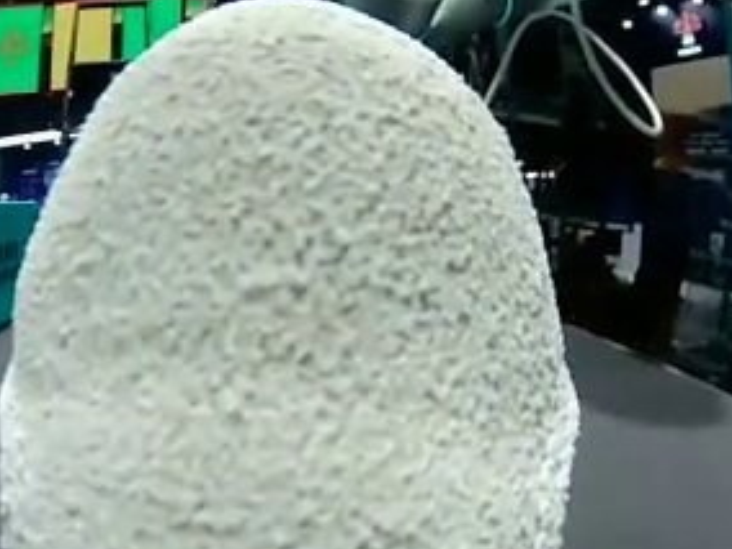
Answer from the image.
Query: Can you tell how far the surface at x=140, y=155 is from the camera?
Result: about 0.05 meters
Query: How far away from the viewer does the surface at x=37, y=39 sit?
Result: about 4.02 meters
Query: So how far away from us is the surface at x=81, y=94 in this picture?
Result: about 2.23 meters
Query: Which one is deeper in the image, the surface at x=37, y=9 or the surface at x=586, y=220?
Result: the surface at x=37, y=9
Query: Distance of the surface at x=3, y=362 from the lens?
Result: about 0.38 meters
Query: distance from the surface at x=37, y=39 to the surface at x=3, y=362?
Result: about 5.04 meters
